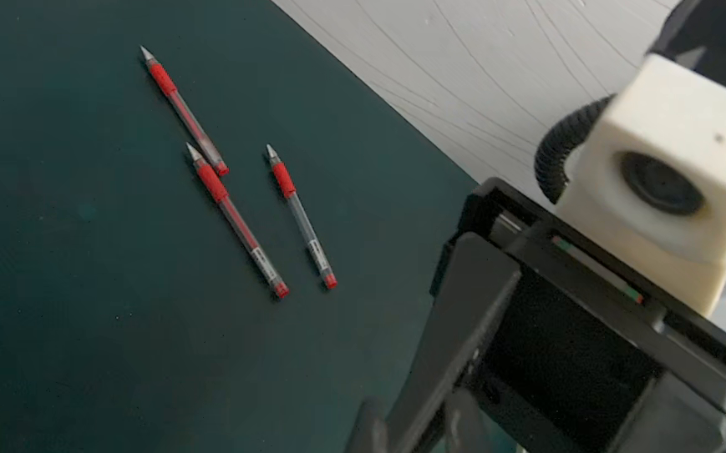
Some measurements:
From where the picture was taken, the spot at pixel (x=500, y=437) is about forty-five centimetres away.
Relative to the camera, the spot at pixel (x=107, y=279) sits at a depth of thirty-five centimetres.
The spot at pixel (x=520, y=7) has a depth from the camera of sixty centimetres.
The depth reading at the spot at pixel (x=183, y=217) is forty-one centimetres.
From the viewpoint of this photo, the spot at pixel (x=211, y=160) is forty-five centimetres away.
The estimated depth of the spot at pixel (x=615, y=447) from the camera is fifteen centimetres.
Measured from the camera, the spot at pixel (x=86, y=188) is thirty-eight centimetres away.
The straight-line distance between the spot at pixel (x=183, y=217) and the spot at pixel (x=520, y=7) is forty-two centimetres.
